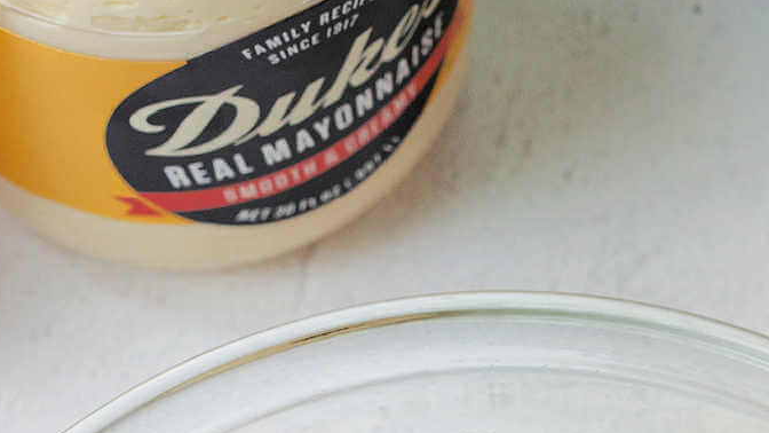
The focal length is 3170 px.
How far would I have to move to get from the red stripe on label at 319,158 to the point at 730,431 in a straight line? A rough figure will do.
8 cm.
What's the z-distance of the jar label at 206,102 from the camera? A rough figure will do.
51 cm.
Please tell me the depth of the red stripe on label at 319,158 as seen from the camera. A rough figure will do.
54 cm.
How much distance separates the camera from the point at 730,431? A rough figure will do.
54 cm.
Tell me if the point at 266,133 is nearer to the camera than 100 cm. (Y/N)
Y.
